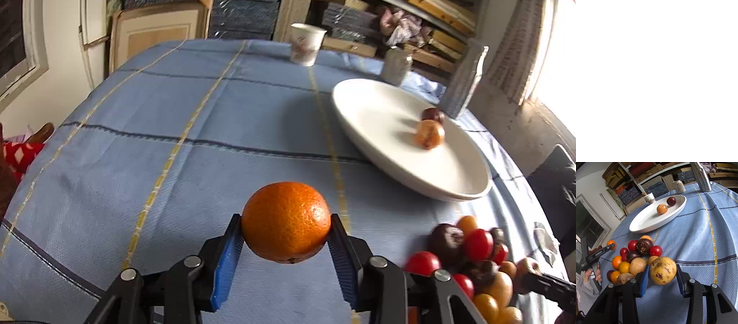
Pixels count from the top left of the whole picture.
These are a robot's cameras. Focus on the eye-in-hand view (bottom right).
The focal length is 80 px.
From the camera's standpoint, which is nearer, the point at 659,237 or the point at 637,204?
the point at 659,237

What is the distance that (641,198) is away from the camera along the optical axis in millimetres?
1235

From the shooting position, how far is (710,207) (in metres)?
0.17

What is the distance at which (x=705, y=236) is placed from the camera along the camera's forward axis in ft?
0.42

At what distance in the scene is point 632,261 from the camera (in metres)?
0.16

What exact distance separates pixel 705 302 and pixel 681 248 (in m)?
0.11

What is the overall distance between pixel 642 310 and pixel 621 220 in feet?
5.69

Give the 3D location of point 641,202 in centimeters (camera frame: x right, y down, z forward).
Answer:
(-30.3, -76.5, 129.6)

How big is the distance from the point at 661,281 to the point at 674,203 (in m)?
0.29

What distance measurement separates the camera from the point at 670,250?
160mm

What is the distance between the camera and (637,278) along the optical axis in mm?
81

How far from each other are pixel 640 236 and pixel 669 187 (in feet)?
4.13

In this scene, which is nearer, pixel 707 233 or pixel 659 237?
pixel 707 233

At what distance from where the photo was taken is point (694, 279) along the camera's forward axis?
69 mm

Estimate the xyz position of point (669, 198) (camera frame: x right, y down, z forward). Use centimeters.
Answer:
(4.7, -18.2, 27.0)

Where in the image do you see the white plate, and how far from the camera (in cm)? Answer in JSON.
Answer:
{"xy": [640, 224], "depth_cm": 33.3}

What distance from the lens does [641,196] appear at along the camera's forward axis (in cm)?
122.9

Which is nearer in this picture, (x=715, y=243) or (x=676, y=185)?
(x=715, y=243)

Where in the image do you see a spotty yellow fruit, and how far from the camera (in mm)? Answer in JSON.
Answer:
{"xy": [663, 270], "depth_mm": 92}
